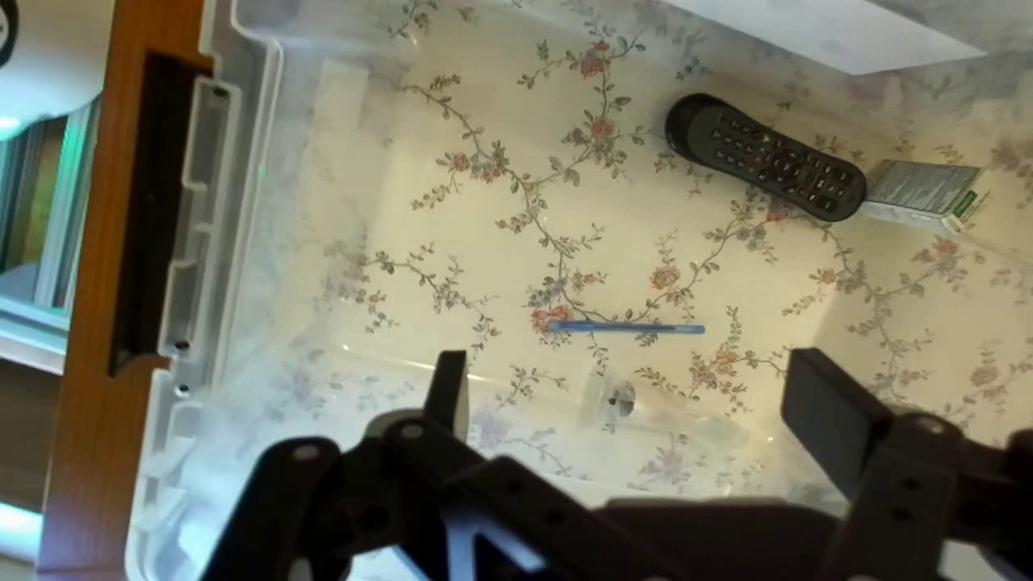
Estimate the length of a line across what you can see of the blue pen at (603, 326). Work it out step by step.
Actual span ~ 15.0 cm
Opposite edges: (547, 325), (704, 328)
Span in the image = sqrt((704 - 547)**2 + (328 - 325)**2) = 157 px
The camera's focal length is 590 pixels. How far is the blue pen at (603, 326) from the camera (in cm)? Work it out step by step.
Distance from the camera = focal length * actual span / span in the image = 590 * 15.0 / 157 = 56.4 cm
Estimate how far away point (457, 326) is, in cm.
53.3
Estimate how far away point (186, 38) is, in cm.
34.3
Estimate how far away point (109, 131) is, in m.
0.357
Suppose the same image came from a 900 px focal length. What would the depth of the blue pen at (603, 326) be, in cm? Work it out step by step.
Distance from the camera = focal length * actual span / span in the image = 900 * 15.0 / 157 = 86.0 cm
